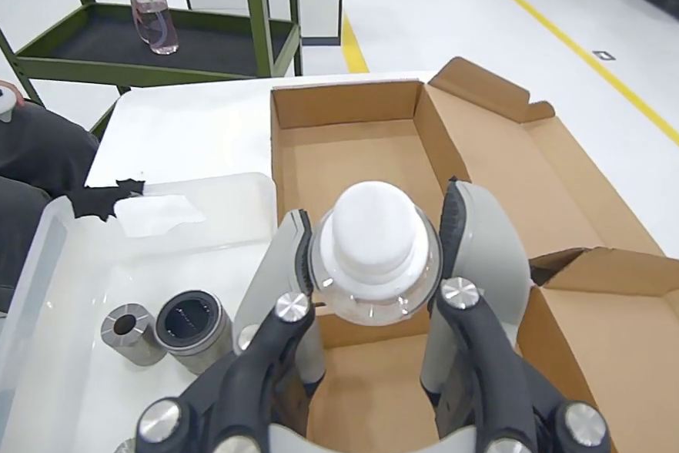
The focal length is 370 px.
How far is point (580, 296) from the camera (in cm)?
34.1
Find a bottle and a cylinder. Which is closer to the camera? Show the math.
Bottle: at (150, 8), depth ≈ 93.5 cm
Cylinder: at (126, 330), depth ≈ 30.9 cm
Compare the depths: 30.9 < 93.5
Answer: cylinder
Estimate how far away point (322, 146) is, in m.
0.521
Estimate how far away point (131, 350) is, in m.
0.298
